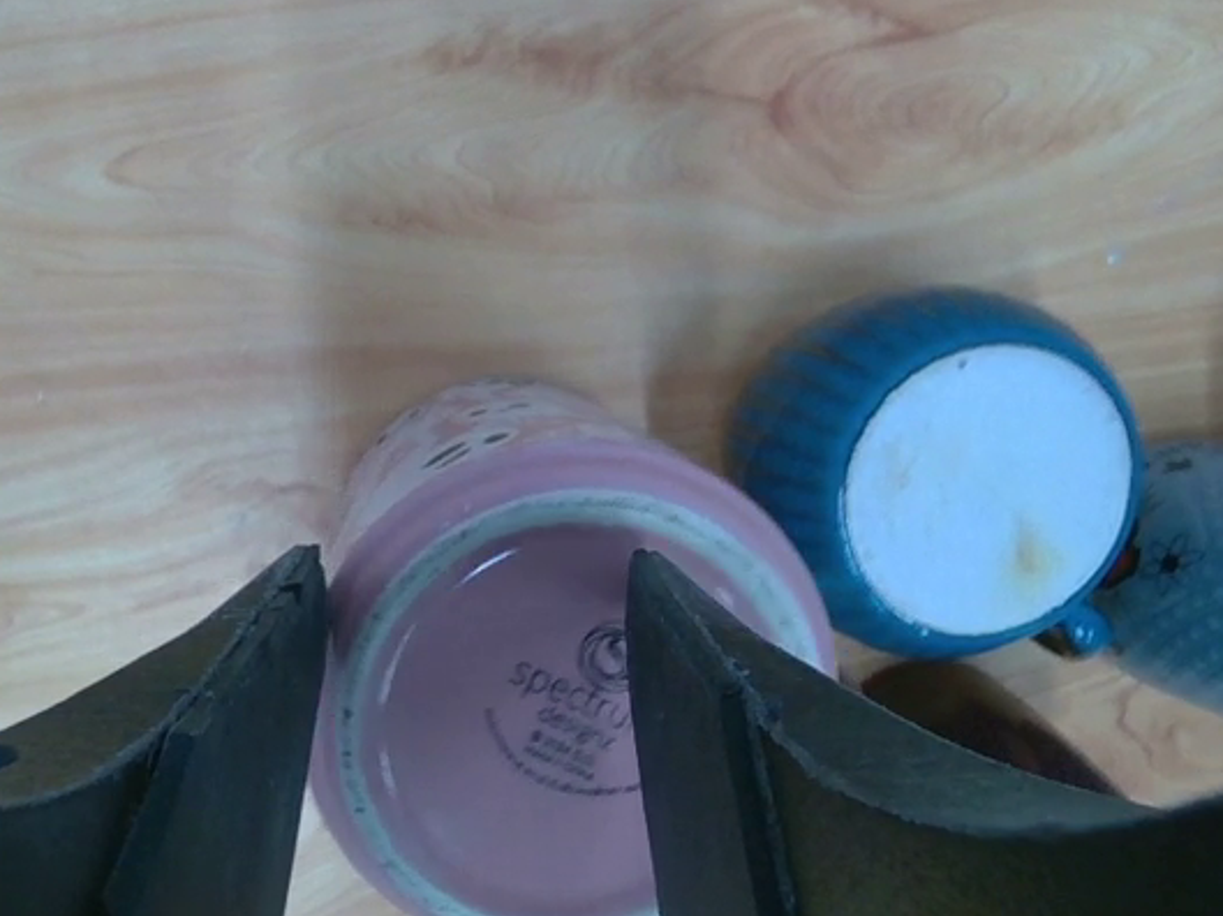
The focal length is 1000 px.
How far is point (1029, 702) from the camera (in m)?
0.285
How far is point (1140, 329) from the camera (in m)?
0.270
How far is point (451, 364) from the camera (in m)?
0.259
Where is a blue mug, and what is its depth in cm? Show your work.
Pixel: (937, 456)
Opposite edges: (936, 290), (936, 655)
Size in the image = 655 - 290 = 365 px
True size: about 7.9 cm
Depth = focal length * true size / size in the image = 1000 * 7.9 / 365 = 21.6 cm
